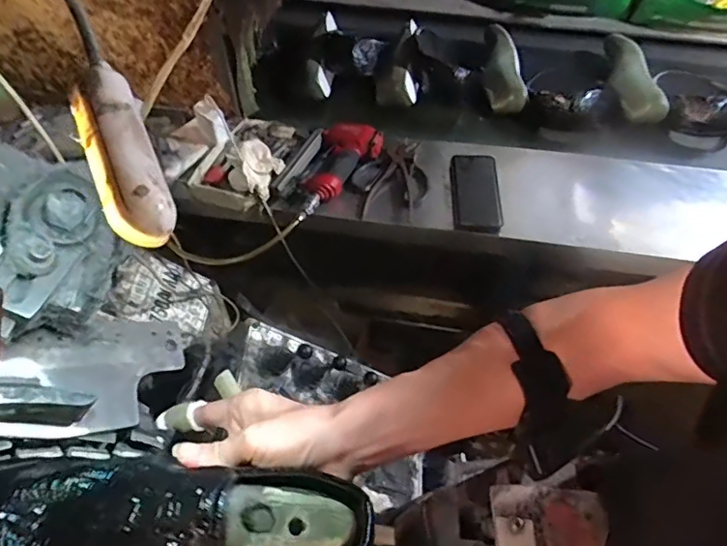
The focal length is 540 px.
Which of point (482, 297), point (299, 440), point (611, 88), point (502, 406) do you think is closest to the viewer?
point (299, 440)

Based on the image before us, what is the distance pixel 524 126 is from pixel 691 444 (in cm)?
84.6

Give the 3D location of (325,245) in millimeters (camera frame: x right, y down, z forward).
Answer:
(-99, -71, 1404)

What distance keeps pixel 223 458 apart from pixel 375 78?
1.026m

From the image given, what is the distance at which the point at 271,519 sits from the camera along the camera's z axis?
349 mm

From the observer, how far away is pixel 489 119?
114.5 centimetres

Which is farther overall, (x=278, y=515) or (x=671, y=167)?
(x=671, y=167)

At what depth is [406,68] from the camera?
116.2cm

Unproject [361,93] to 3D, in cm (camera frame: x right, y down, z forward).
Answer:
(-0.5, -38.8, 117.5)

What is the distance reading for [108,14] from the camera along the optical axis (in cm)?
94.5

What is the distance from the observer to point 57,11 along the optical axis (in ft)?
3.114

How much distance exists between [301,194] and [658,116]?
0.714 meters

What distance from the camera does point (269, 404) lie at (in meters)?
0.434

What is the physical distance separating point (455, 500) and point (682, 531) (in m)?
0.243

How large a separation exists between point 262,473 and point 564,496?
272mm

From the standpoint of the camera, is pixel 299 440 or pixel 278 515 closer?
pixel 278 515

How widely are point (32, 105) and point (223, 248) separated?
0.602 m

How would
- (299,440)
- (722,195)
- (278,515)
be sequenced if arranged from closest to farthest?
(278,515) < (299,440) < (722,195)

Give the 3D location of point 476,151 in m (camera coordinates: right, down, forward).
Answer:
(0.220, -0.237, 1.061)

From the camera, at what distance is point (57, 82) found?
1074mm

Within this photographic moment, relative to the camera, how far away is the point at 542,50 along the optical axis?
125.0 centimetres

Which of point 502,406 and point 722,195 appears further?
point 722,195

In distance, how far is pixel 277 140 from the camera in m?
1.091
